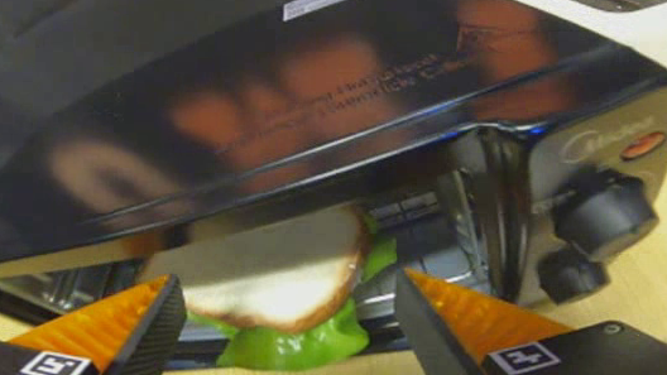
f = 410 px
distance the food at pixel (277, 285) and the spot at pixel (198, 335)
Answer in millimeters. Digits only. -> 106
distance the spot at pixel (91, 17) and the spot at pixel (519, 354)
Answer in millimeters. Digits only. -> 705
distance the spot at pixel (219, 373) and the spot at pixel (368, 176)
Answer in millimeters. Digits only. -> 244
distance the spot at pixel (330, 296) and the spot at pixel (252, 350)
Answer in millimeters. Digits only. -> 53
